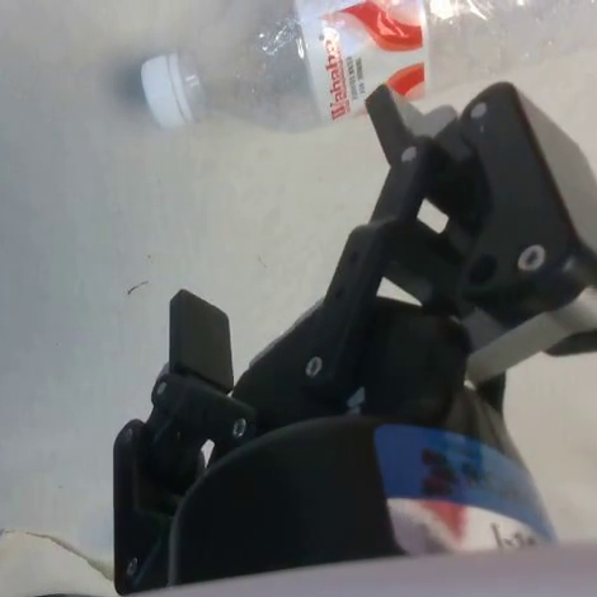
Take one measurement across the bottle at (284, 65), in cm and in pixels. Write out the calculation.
Actual span ≈ 16.3 cm
Endpoints: (144, 65), (522, 65)
Span in the image = 522 − 144 = 378 px
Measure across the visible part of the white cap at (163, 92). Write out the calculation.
Actual span ≈ 1.7 cm
Endpoints: (147, 97), (184, 87)
Span in the image = √((184 − 147)² + (97 − 87)²) = 38 px
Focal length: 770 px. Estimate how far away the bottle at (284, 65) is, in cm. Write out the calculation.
Depth = focal length × actual span ÷ span in the image = 770 × 16.3 ÷ 378 = 33.2 cm
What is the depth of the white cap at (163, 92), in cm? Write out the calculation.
Depth = focal length × actual span ÷ span in the image = 770 × 1.7 ÷ 38 = 34.4 cm
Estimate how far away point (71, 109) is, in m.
0.398
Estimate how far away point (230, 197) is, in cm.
43.5
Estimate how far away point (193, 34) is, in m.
0.374
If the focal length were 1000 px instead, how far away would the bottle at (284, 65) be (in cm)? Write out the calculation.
Depth = focal length × actual span ÷ span in the image = 1000 × 16.3 ÷ 378 = 43.1 cm
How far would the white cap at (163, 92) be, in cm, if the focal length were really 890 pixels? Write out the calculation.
Depth = focal length × actual span ÷ span in the image = 890 × 1.7 ÷ 38 = 39.8 cm
